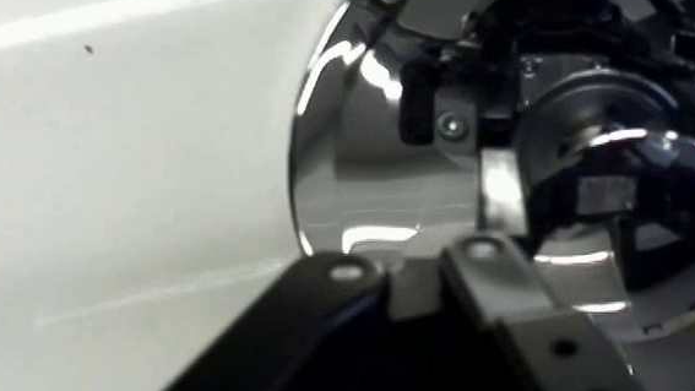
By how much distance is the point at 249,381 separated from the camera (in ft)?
0.333

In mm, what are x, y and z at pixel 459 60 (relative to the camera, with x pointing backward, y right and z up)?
(-177, 22, 27)

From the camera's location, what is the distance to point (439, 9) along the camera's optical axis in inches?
6.80

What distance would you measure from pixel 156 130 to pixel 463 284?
10.6cm

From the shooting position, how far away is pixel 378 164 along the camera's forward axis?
0.186 metres

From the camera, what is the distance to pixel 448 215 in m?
0.188

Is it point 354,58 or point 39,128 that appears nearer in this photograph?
point 354,58

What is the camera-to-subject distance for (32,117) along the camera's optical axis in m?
0.205

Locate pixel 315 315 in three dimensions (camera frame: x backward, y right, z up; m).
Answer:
(-0.112, -0.004, -0.014)

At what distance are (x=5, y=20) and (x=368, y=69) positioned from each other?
78 mm

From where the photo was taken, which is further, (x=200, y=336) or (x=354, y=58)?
(x=200, y=336)

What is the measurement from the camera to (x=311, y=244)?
0.639 ft

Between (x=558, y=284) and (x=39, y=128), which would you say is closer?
(x=558, y=284)

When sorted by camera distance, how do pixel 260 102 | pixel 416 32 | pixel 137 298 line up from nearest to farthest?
pixel 416 32
pixel 260 102
pixel 137 298

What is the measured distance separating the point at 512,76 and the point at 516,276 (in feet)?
0.228

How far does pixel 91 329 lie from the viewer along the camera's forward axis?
0.748ft

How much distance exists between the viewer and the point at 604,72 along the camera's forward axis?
17.4cm

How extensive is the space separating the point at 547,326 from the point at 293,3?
108 mm

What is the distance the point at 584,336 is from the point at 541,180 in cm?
8.0

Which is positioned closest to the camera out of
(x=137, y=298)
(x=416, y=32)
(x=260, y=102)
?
(x=416, y=32)

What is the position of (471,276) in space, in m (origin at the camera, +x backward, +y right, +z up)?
(-0.119, 0.016, -0.011)

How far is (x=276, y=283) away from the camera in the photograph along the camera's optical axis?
12.1cm
